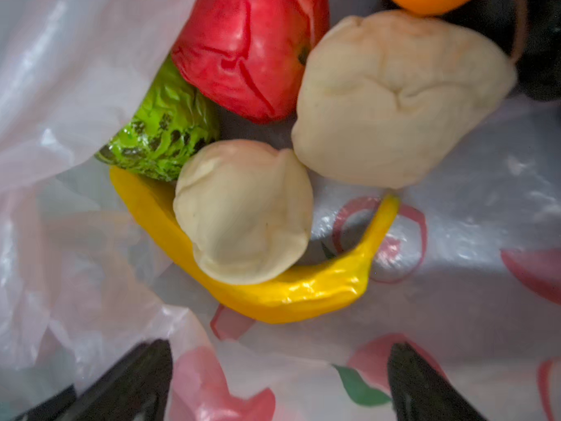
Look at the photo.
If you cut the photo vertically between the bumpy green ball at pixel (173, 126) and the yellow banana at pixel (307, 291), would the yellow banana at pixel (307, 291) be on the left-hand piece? no
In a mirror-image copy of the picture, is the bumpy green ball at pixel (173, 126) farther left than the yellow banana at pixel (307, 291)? no
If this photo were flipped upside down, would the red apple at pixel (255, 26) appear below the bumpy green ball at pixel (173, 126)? yes
